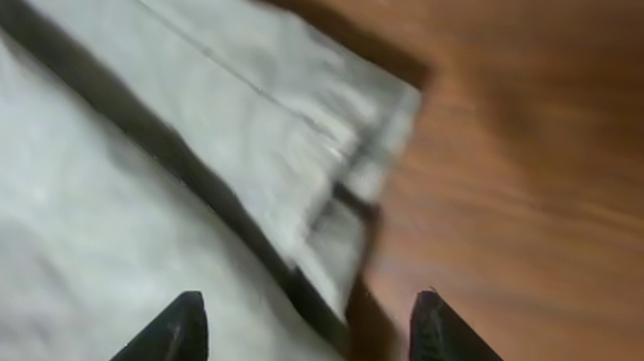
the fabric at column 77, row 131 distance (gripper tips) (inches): 6
